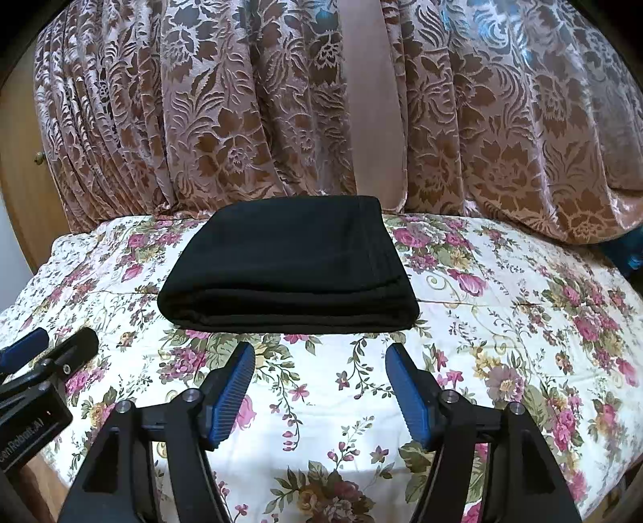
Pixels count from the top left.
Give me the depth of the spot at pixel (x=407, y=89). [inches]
around 13.4 inches

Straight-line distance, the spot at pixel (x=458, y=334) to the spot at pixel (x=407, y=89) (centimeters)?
around 42.8 centimeters

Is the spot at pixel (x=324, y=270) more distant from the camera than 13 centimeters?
yes

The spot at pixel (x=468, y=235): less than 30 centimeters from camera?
no

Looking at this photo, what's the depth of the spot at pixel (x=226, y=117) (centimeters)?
around 39.1 centimeters

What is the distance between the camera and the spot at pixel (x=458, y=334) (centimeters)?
around 25.6 centimeters

